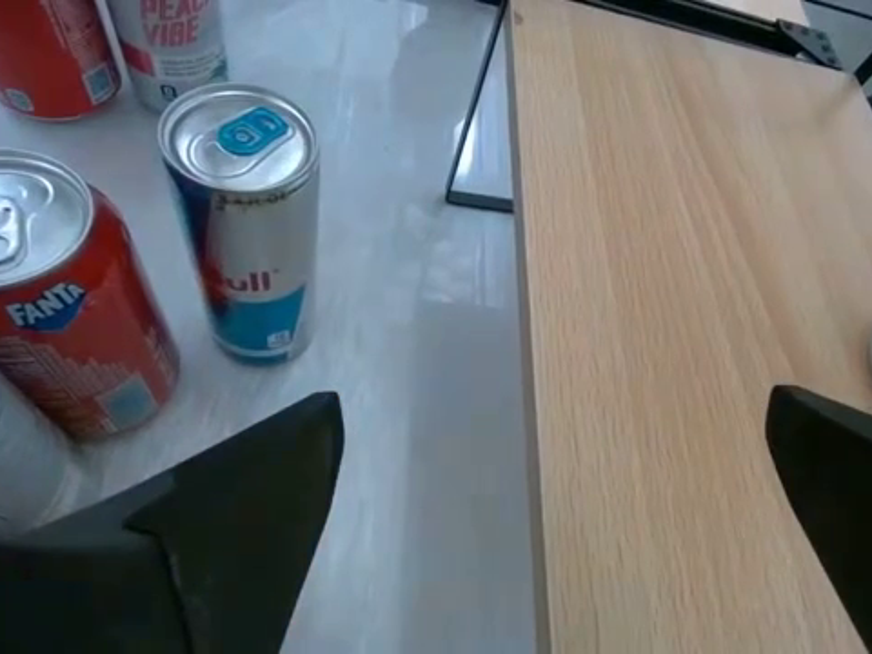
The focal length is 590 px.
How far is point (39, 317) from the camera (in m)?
0.182
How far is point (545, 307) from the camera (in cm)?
19.0
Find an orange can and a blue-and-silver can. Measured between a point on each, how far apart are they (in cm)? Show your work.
Orange can: pixel (28, 289), depth ~ 17.5 cm
Blue-and-silver can: pixel (246, 217), depth ~ 20.7 cm
Gap across the image ~ 5.9 cm
Depth gap = 20.7 - 17.5 = 3.2 cm
Straight-line distance = sqrt(gap across the image**2 + depth gap**2) = sqrt(5.9**2 + 3.2**2) = 6.7 cm
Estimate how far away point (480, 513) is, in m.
0.302
